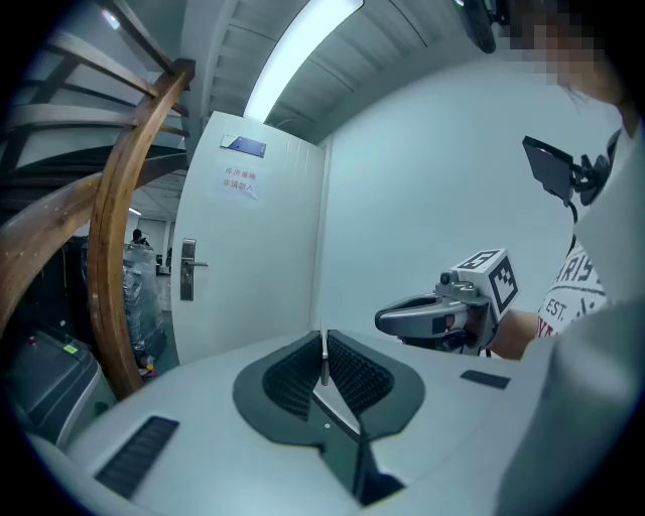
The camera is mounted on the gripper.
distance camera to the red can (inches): not in this picture
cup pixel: not in the image
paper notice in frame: Y
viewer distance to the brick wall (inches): not in the image
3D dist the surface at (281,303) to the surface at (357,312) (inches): 20.5
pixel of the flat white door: (252,292)
